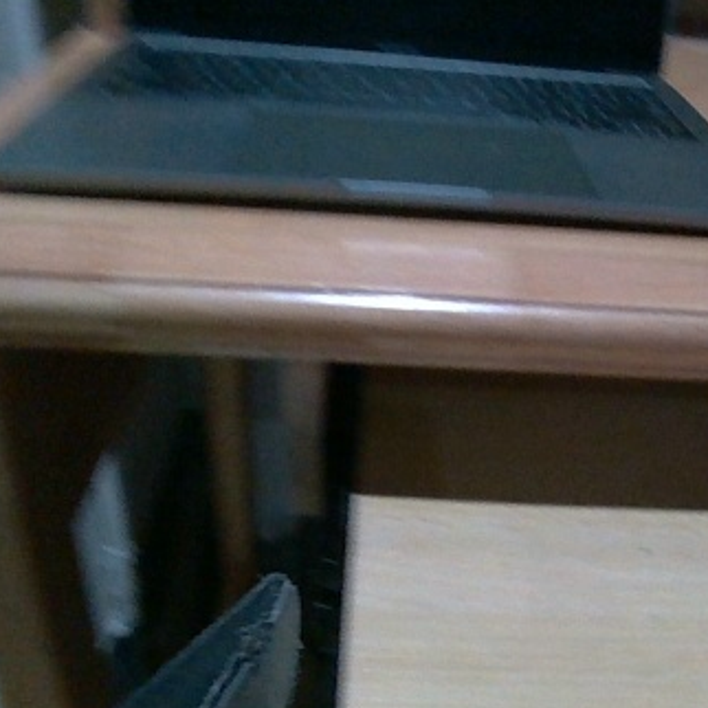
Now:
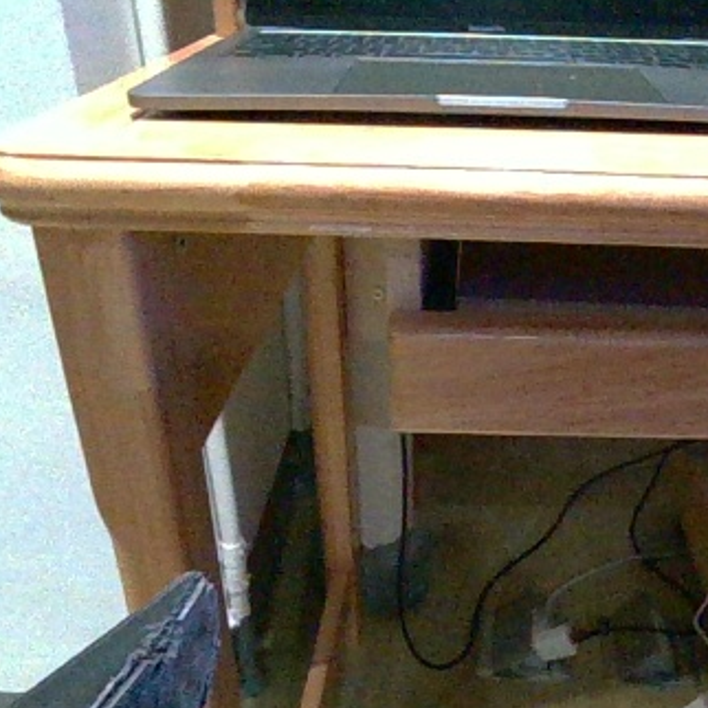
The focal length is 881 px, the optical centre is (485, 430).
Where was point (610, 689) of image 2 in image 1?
out of view
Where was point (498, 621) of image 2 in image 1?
hidden
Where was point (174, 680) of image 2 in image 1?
on the gripper
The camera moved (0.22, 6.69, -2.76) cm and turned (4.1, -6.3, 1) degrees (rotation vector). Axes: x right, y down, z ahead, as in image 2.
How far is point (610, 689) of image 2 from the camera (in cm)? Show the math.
Same point in image 1: out of view, so can't triangulate
Depth ≈ 103.8 cm
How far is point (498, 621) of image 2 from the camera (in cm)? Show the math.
Same point in image 1: hidden, so can't triangulate
Depth ≈ 112.2 cm
